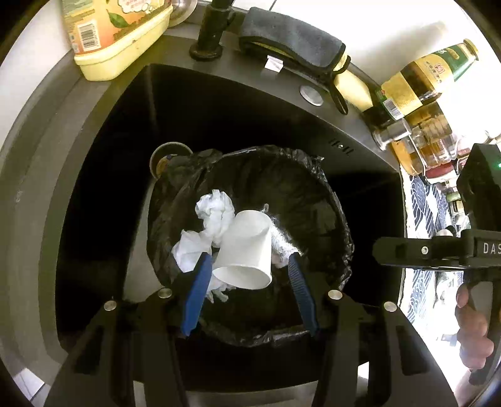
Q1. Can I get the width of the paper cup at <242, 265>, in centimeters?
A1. I'd say 6.2 centimeters.

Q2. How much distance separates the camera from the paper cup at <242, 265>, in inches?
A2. Roughly 8.0 inches from the viewpoint.

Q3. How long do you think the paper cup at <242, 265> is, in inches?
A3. It's 4.0 inches long.

